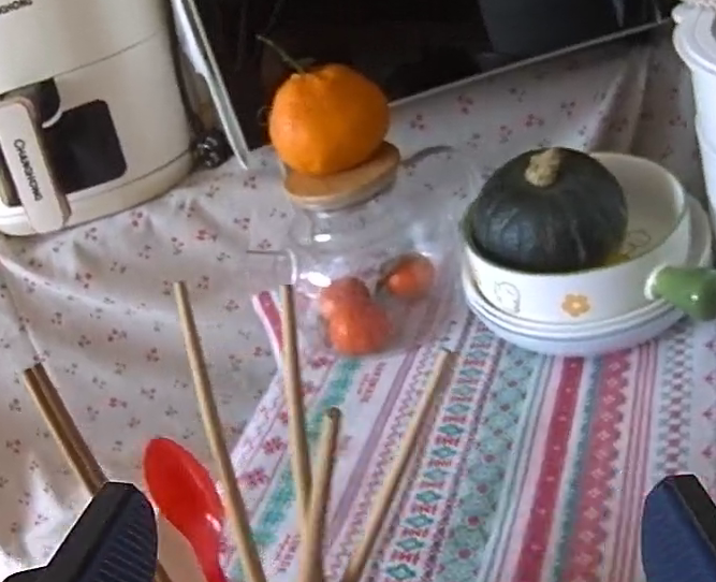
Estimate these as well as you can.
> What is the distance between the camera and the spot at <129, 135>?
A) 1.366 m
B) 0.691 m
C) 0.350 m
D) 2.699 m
B)
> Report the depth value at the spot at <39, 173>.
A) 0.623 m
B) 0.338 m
A)
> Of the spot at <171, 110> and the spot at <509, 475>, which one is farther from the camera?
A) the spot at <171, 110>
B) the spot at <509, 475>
A)
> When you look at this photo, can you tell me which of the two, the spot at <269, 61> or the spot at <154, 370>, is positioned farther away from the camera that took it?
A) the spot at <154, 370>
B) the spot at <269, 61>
A)
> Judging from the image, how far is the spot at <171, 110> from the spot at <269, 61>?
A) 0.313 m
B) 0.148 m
B)
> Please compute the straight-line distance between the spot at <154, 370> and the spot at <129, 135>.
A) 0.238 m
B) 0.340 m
A)
